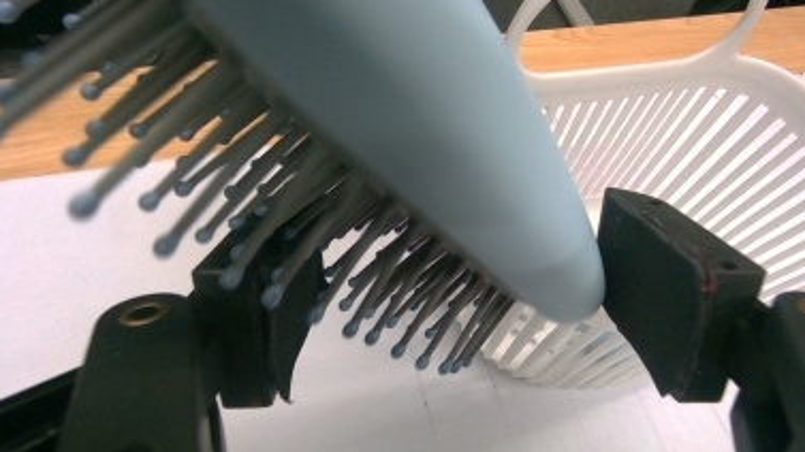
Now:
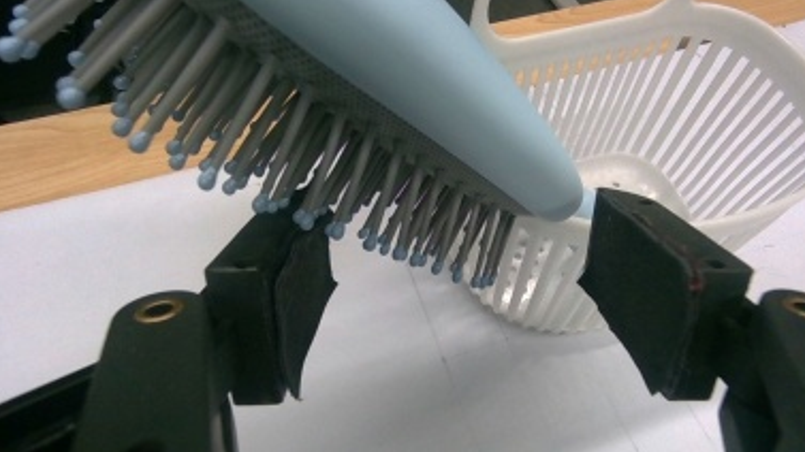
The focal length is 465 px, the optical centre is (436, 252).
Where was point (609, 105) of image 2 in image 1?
[629, 147]
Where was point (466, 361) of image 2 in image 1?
[451, 407]
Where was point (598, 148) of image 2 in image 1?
[610, 187]
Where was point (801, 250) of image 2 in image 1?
hidden
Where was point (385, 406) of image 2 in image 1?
[359, 451]
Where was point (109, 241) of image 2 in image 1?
[69, 234]
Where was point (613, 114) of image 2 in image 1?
[632, 155]
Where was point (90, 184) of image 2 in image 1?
[54, 161]
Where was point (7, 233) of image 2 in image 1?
out of view
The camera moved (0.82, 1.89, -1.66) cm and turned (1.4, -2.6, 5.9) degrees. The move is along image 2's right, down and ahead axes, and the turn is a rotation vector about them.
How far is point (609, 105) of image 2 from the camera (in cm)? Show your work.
Match in image 1: (629, 147)
Lens distortion: small
Corrected for the turn = (629, 147) rotated by (-1.4, 2.6, -5.9) degrees = (641, 136)
Shift in x = 641 - 609 = 32 px
Pixels from centre = 641 - 436 = 205 px
Depth = (focal length * move right - pixels from centre * move ahead) / shift = (465 * 0.82 - 205 * (-1.66)) / 32 = (381.3 - (-340.3)) / 32 = 721.6 / 32 = 22.6 cm
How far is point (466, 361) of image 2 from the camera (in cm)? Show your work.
Match in image 1: (451, 407)
Lens distortion: small
Corrected for the turn = (451, 407) rotated by (-1.4, 2.6, -5.9) degrees = (489, 417)
Shift in y = 417 - 361 = 56 px
Pixels from centre = 417 - 252 = 165 px
Depth = (focal length * move down - pixels from centre * move ahead) / shift = (465 * 1.89 - 165 * (-1.66)) / 56 = (878.85 - (-273.9)) / 56 = 1152.75 / 56 = 20.6 cm
